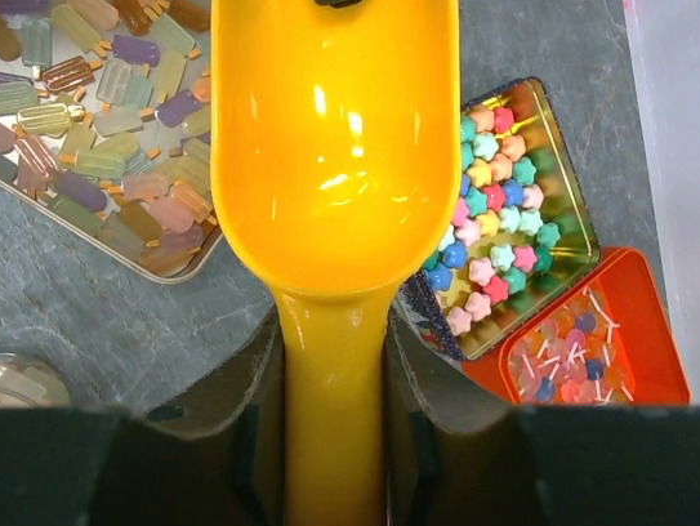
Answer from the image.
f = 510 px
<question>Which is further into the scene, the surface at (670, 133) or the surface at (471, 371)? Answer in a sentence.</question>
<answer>The surface at (670, 133), it's more distant.</answer>
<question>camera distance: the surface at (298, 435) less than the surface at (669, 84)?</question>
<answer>Yes</answer>
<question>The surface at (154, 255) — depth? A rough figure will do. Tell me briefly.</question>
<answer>Somewhere near 31 centimeters.</answer>
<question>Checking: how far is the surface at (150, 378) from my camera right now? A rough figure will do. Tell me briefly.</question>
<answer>Approximately 33 centimeters.</answer>
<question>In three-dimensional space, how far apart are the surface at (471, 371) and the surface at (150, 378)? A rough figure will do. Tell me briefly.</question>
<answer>25 centimeters or so.</answer>
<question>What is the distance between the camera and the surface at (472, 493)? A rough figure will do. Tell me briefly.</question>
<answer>Maybe 5 centimeters.</answer>
